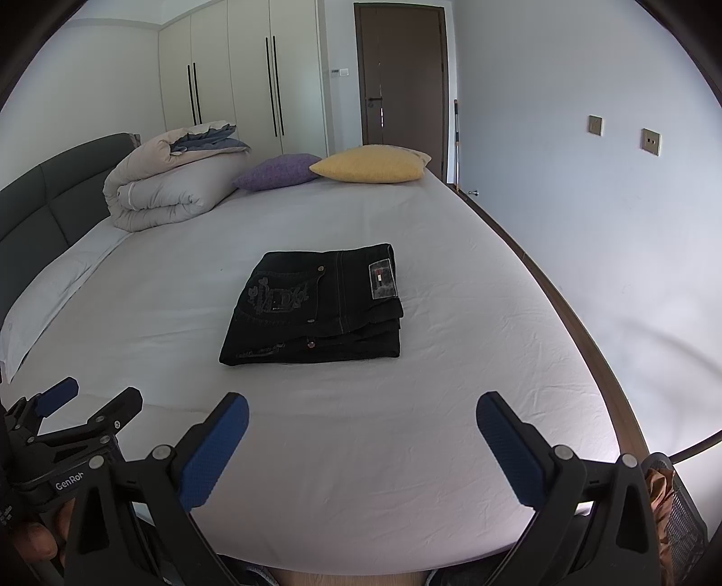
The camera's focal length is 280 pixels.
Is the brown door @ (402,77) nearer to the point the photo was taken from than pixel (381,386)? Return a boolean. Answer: false
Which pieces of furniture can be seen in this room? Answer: A bed with a headboard and a wardrobe
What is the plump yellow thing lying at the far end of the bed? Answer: A pillow
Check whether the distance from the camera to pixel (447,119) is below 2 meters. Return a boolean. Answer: false
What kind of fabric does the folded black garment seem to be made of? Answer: Black denim
